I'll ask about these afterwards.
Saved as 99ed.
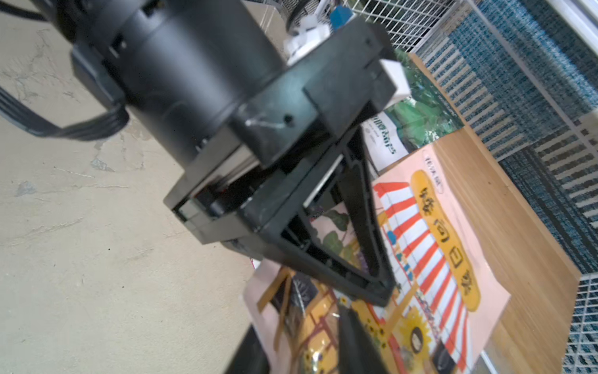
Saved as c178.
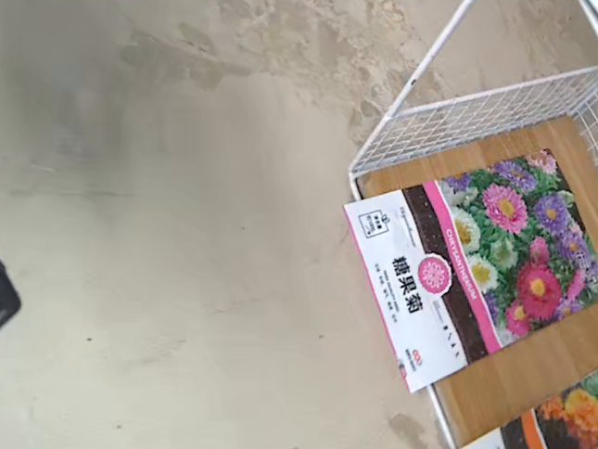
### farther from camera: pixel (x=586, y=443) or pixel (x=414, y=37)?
pixel (x=414, y=37)

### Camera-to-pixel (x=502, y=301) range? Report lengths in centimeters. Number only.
40.6

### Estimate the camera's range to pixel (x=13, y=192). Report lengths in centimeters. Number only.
38.7

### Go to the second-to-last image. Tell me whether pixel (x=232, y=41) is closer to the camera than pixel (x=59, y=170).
Yep.

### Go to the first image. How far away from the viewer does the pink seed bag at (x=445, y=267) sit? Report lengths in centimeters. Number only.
17.1

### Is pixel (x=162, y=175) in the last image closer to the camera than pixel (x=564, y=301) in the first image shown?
Nope.

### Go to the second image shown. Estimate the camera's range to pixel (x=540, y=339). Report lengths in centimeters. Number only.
40.6

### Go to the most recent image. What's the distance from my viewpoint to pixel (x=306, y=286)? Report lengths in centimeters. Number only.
40.1

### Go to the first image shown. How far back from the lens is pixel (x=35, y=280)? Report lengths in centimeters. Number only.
27.6

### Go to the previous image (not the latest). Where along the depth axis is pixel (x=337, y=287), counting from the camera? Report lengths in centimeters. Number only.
10.7

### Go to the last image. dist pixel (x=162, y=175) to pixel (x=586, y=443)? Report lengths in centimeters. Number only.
30.4

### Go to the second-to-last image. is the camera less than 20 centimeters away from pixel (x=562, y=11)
Nope.

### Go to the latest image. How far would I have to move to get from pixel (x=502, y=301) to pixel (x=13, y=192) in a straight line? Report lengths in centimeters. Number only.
28.4

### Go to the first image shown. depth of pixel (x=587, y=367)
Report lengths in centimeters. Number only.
41.2

